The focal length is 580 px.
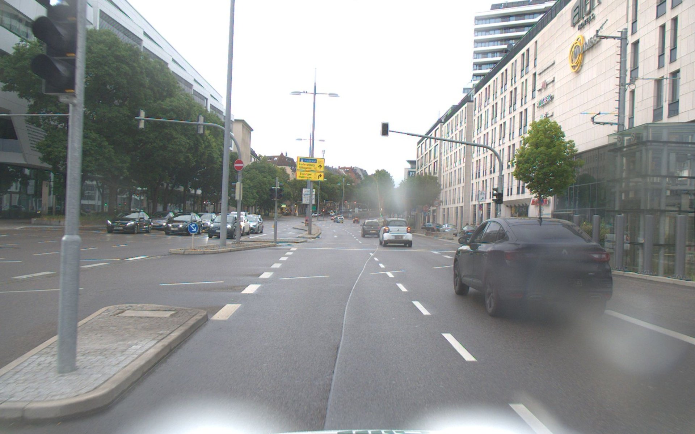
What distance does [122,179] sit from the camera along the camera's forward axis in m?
58.7

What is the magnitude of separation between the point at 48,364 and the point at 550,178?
34.3 metres

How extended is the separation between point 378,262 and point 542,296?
12073 mm

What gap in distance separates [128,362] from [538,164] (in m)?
34.7

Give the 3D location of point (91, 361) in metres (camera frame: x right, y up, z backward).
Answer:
(-2.61, -1.41, -5.82)

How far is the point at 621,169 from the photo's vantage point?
20.2 metres

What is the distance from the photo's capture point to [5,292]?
11.7 meters

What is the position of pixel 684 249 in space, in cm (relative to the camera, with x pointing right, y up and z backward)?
(1059, -109, -1867)

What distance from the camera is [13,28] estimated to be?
4.44 meters

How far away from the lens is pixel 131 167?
58.2 metres

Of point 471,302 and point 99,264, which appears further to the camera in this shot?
point 99,264

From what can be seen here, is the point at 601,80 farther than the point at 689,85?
Yes

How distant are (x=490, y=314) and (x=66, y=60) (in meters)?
7.47

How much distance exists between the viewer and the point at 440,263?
66.5 feet

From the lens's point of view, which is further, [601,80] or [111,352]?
[601,80]

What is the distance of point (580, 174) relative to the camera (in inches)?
1405

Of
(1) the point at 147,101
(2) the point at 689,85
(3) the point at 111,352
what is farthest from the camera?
(1) the point at 147,101

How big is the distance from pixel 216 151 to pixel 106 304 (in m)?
53.2

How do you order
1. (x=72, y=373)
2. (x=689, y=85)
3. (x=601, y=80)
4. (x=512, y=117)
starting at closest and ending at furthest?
(x=72, y=373)
(x=689, y=85)
(x=601, y=80)
(x=512, y=117)

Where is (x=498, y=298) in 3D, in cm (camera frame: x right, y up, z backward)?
(228, -127, -921)

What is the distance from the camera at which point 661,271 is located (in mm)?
18347

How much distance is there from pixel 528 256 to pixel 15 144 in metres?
63.3

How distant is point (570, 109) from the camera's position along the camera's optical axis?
52.5 m
